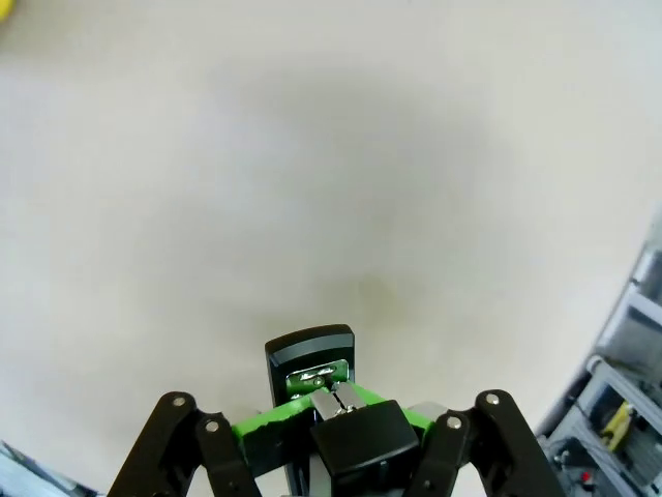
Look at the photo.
Could you estimate how far the spot at pixel (489, 192) is from the camera in centimetres? 19.1 centimetres.
Identify the one closer to the camera: the spot at pixel (61, 432) or the spot at pixel (196, 95). the spot at pixel (196, 95)
Depth check: which is nearer the camera, the spot at pixel (622, 93) or the spot at pixel (381, 450)? The spot at pixel (381, 450) is closer to the camera.
distance from camera to the spot at pixel (259, 41) in centimetres? 15.6 centimetres, roughly.
How far from the camera would you say the spot at pixel (614, 193) is in centimetres? Close to 19.8 centimetres.
